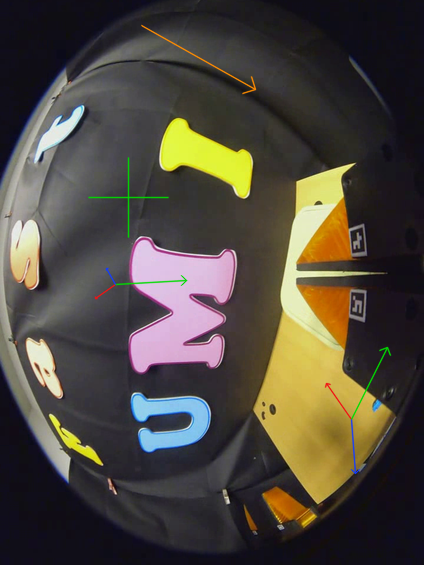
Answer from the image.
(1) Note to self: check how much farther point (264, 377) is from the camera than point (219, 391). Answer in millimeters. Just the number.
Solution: 186
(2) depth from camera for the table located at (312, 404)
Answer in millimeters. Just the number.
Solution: 461
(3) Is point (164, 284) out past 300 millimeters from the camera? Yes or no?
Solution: yes
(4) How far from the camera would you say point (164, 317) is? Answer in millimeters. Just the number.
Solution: 449
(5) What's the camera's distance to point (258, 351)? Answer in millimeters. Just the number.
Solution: 655
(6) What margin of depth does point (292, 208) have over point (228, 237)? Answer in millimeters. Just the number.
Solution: 104
